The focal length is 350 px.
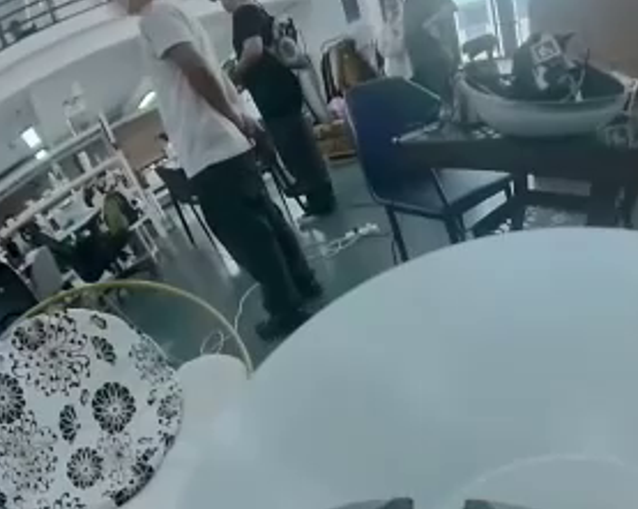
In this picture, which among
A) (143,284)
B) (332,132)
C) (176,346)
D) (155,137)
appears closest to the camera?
(143,284)

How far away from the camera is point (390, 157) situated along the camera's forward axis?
128.0 centimetres

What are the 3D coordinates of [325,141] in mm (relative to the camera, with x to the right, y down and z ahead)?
(47, -1407, 4489)

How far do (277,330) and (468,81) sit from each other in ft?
4.012

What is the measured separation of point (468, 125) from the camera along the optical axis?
87.7 cm

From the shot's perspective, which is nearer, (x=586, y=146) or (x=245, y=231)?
(x=586, y=146)

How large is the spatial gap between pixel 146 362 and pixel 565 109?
2.858 feet

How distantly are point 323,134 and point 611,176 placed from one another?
422.3cm

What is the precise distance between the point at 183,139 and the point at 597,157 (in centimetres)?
126.1

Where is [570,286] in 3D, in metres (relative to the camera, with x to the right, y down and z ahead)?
(0.200, 0.019, 0.231)

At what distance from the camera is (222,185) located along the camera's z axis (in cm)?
132.8

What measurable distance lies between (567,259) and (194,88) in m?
1.285

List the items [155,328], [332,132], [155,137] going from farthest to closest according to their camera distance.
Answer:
1. [155,137]
2. [332,132]
3. [155,328]

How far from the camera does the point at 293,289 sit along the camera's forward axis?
153.7cm

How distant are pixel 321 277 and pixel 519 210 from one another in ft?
3.557

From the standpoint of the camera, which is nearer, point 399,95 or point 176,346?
point 399,95

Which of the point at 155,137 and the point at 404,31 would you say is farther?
the point at 155,137

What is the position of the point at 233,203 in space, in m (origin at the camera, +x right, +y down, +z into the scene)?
(-0.313, -0.187, 1.355)

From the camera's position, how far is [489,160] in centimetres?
67.8

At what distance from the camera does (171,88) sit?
1224mm

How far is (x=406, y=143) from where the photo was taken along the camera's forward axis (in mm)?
871

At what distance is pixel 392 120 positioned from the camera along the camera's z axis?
1.288m

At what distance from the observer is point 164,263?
141.60 inches
